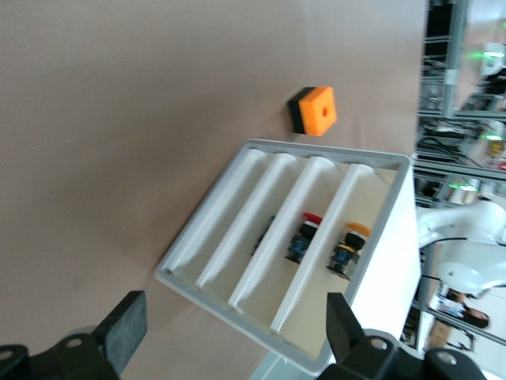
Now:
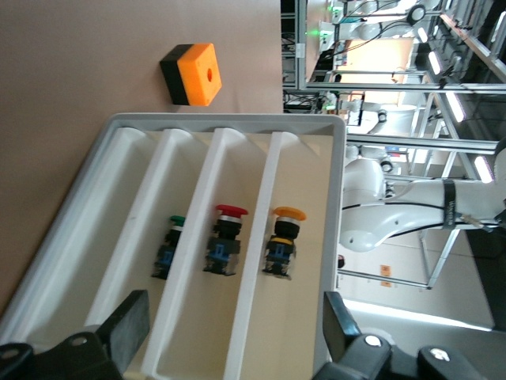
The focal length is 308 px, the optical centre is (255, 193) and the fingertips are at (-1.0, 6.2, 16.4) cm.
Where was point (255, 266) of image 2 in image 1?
[311, 260]
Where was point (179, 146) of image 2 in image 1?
[286, 166]
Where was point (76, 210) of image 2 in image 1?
[213, 199]
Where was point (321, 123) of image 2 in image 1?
[392, 161]
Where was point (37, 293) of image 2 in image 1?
[183, 245]
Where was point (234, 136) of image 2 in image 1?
[325, 163]
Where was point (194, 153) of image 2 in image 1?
[297, 172]
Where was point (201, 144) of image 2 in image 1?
[302, 166]
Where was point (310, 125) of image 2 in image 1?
[384, 161]
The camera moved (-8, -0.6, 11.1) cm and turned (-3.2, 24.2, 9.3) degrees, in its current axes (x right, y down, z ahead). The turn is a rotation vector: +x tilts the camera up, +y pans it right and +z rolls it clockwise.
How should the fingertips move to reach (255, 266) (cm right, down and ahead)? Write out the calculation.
Same point in image 1: (311, 260)
Lens distortion: small
Without the rotation = (311, 260) rotated by (3.2, -24.2, -9.3) degrees = (188, 243)
Disparity in x = 188 - 255 = -67 px
Pixels from centre = 188 - 255 = -67 px
Depth = (focal length · move right - pixels from centre · move ahead) / disparity = (308 · (-8) - (-67) · 11.1) / (-67) = (-2464 - (-743.7)) / (-67) = -1720.3 / (-67) = 25.7 cm
Right of the camera = (x - centre x) · depth / focal length = (255 - 255) · 25.7 / 308 = 0.0 cm
Down from the camera = (y - centre y) · depth / focal length = (266 - 193) · 25.7 / 308 = 6.1 cm
Offset = (right, down, depth) - fingertips = (0.0, 6.1, 25.7) - (-1.0, 6.2, 16.4) = (1.0, -0.1, 9.3) cm
Between the fingers? no
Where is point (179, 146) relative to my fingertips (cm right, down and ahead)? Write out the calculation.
Same point in image 1: (286, 166)
Lens distortion: small
Without the rotation = (286, 166) rotated by (3.2, -24.2, -9.3) degrees = (146, 153)
Disparity in x = 146 - 179 = -33 px
Pixels from centre = 146 - 255 = -109 px
Depth = (focal length · move right - pixels from centre · move ahead) / disparity = (308 · (-8) - (-109) · 11.1) / (-33) = (-2464 - (-1209.9)) / (-33) = -1254.1 / (-33) = 38.0 cm
Right of the camera = (x - centre x) · depth / focal length = (179 - 255) · 38.0 / 308 = -9.4 cm
Down from the camera = (y - centre y) · depth / focal length = (146 - 193) · 38.0 / 308 = -5.8 cm
Offset = (right, down, depth) - fingertips = (-9.4, -5.8, 38.0) - (-1.0, 6.2, 16.4) = (-8.4, -12.0, 21.6) cm
Between the fingers? no
